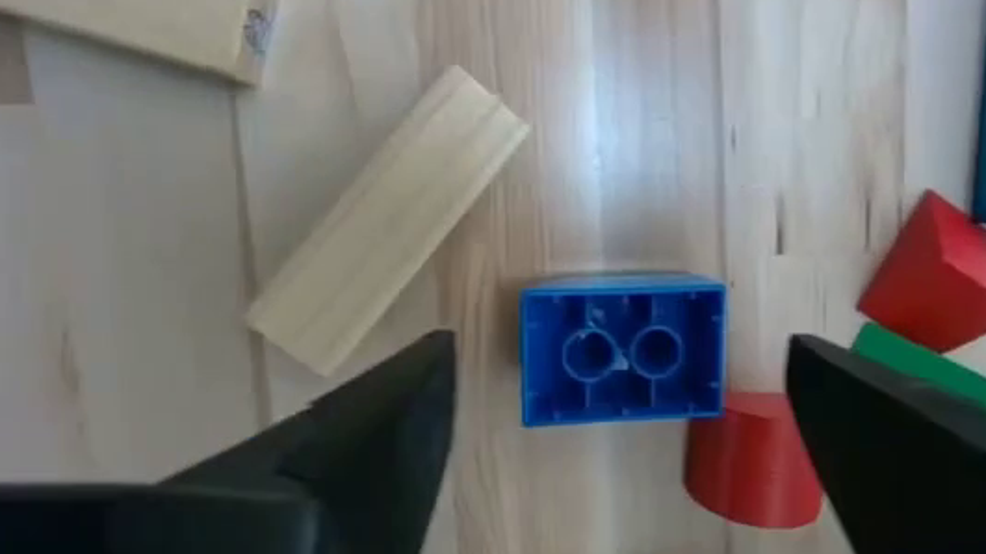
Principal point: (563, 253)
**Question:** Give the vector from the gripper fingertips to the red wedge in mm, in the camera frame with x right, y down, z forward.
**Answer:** 85, -13, 46

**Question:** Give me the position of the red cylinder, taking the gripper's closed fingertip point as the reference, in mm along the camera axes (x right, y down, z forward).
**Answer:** 35, 33, 42

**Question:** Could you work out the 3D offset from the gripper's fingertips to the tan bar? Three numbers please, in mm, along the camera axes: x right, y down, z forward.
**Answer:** -53, -26, 28

